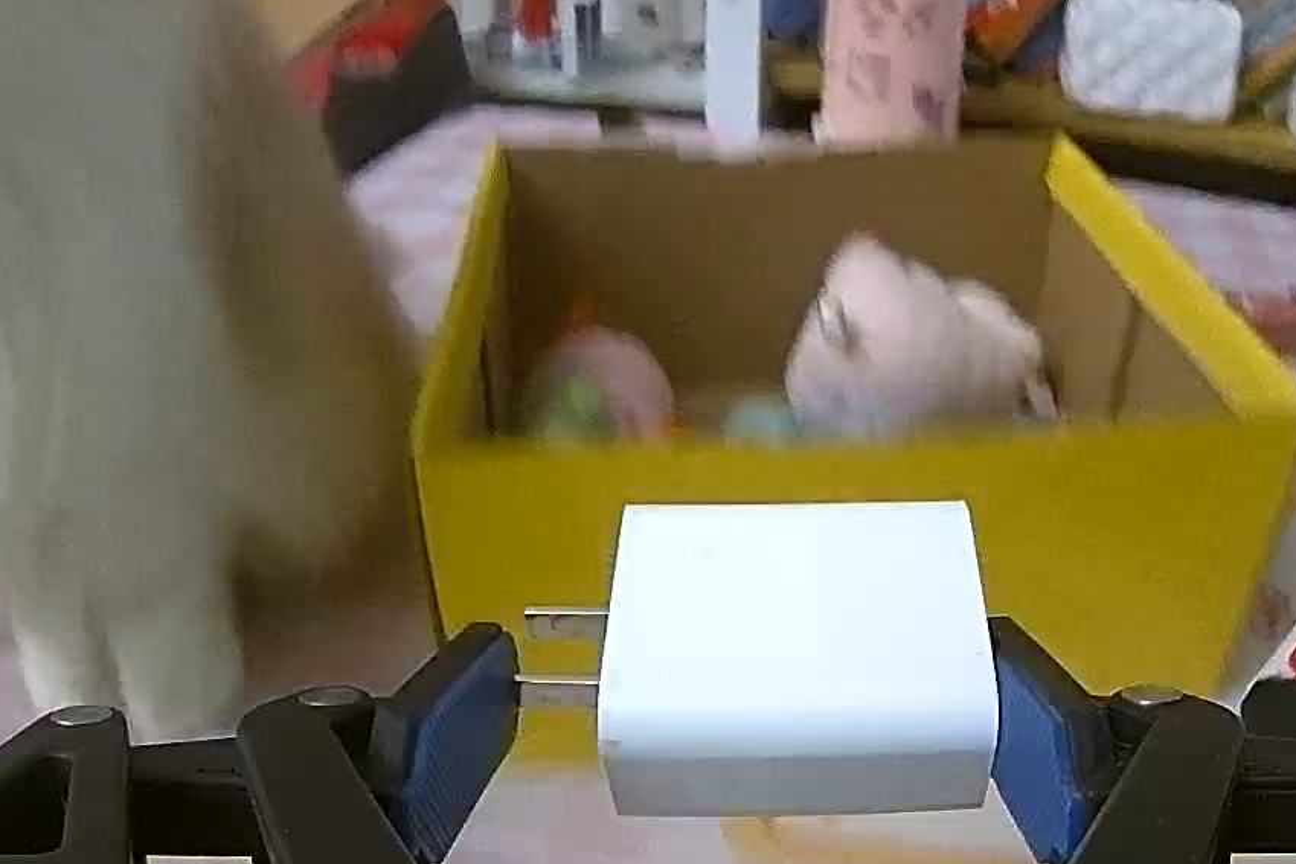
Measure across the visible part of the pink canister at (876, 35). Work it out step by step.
Actual span: about 8.5 cm
Opposite edges: (824, 33), (963, 39)
Span in pixels = sqrt((963 - 824)^2 + (39 - 33)^2) = 139 px
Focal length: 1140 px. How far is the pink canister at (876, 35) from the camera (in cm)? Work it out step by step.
Depth = focal length * actual span / span in pixels = 1140 * 8.5 / 139 = 69.7 cm
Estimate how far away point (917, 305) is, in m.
0.43
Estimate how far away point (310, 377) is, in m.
0.33
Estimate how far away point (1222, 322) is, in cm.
33.8
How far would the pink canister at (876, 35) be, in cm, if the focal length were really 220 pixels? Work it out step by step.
Depth = focal length * actual span / span in pixels = 220 * 8.5 / 139 = 13.5 cm
